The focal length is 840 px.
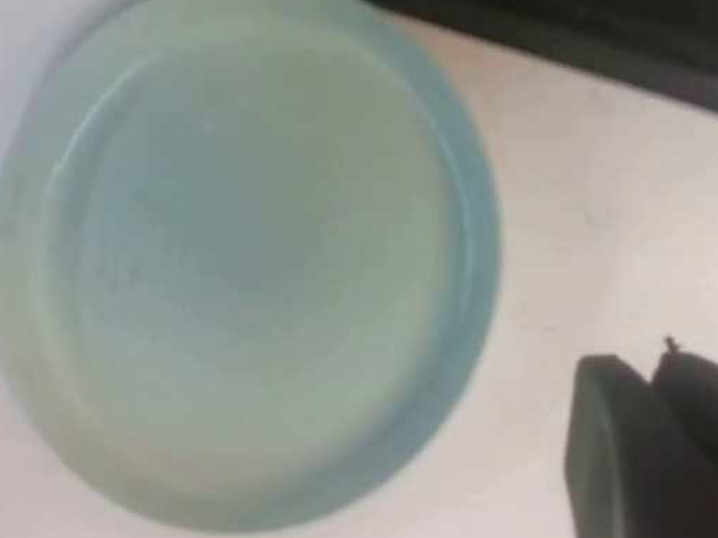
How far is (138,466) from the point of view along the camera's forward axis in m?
0.313

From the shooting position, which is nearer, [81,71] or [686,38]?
[686,38]

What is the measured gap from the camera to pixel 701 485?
78 millimetres

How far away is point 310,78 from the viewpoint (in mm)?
304

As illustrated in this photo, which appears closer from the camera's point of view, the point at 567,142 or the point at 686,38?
the point at 686,38

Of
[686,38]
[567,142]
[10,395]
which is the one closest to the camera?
[686,38]

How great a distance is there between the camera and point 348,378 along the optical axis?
29.4 centimetres

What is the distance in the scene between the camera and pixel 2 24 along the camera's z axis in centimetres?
34.3

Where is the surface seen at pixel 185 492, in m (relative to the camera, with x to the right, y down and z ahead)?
(-0.063, 0.082, 0.305)

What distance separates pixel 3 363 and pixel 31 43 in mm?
131

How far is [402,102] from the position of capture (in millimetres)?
295

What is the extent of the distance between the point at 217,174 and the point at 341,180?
49 millimetres

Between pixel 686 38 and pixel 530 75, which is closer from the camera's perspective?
pixel 686 38

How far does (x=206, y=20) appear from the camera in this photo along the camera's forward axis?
316 millimetres

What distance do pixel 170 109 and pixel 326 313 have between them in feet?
0.331

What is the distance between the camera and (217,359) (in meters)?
0.309

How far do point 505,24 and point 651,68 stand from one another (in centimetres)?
4.6

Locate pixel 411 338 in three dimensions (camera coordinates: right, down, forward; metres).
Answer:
(0.018, 0.024, 0.289)

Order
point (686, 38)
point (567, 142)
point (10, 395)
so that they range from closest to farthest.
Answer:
point (686, 38) < point (567, 142) < point (10, 395)

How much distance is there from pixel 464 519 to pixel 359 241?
10.0 centimetres

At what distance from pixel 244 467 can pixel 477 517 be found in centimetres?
8.3

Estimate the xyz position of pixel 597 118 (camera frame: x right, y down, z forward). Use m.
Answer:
(0.078, -0.049, 0.280)

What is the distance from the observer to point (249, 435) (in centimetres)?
30.2
